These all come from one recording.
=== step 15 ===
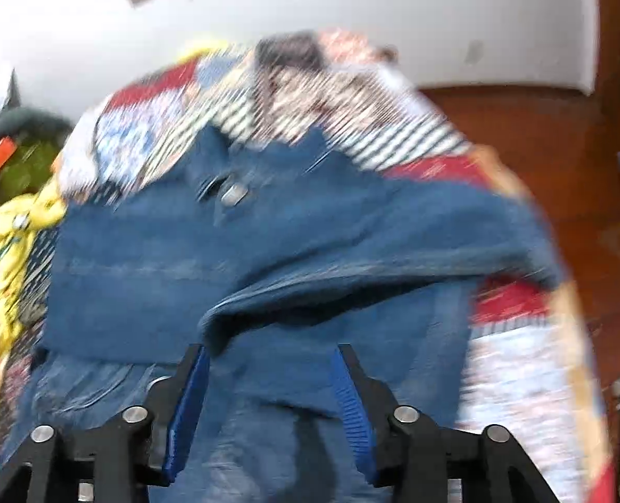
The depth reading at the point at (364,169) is 13.5 in.
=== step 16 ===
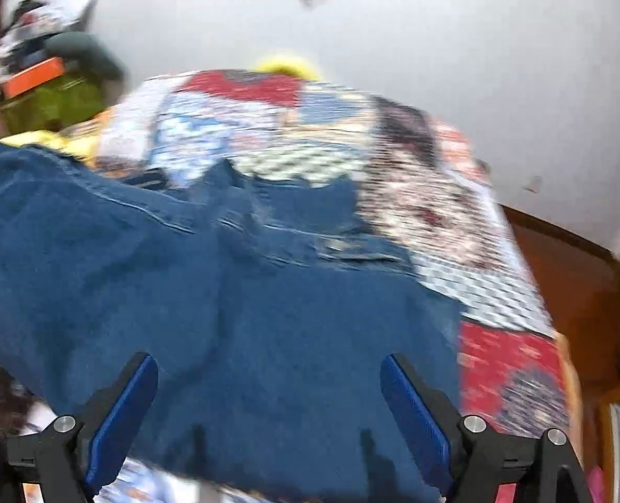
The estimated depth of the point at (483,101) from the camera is 45.2 in.
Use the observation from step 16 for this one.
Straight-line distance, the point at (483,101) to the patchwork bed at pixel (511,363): 51.4 in.
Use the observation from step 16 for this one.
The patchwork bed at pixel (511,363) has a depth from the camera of 10.4 in.
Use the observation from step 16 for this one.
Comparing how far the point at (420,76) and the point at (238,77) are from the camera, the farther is the point at (420,76).
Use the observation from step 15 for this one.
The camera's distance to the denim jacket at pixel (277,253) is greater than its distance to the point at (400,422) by 8.6 in.
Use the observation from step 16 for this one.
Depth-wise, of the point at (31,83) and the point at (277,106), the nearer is the point at (277,106).
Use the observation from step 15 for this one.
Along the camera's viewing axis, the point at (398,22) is 44.8 in out.
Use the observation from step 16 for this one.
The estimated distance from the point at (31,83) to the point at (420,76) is 64.4 in.
